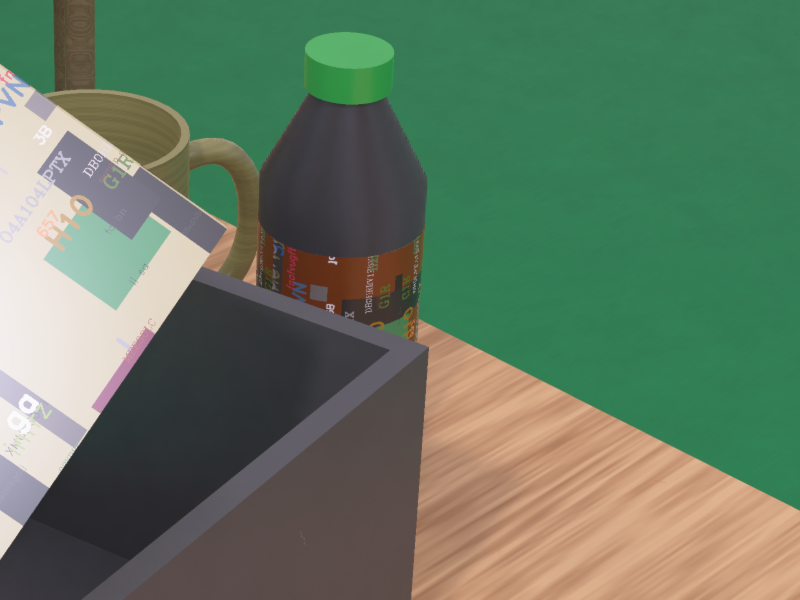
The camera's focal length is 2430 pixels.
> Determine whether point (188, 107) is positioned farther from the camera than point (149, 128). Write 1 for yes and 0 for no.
1
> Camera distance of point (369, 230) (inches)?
Roughly 32.2 inches.
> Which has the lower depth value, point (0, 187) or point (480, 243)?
Point (0, 187).
